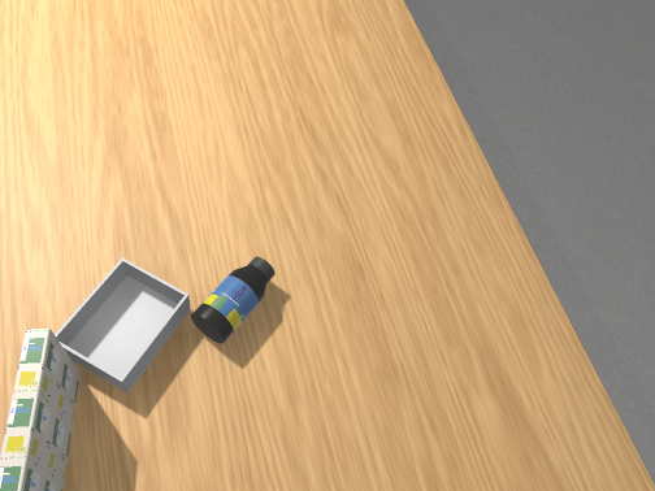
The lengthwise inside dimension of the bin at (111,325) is 10.3 cm.
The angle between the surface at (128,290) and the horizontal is 0 degrees.
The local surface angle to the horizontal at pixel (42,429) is 90 degrees.
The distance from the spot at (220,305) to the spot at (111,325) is 12.1 cm.
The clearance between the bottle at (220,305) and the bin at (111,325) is 1.2 cm.
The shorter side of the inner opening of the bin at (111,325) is 7.7 cm.
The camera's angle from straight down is 33 degrees.
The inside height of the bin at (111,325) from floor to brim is 3.3 cm.
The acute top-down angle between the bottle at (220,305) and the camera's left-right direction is 55 degrees.
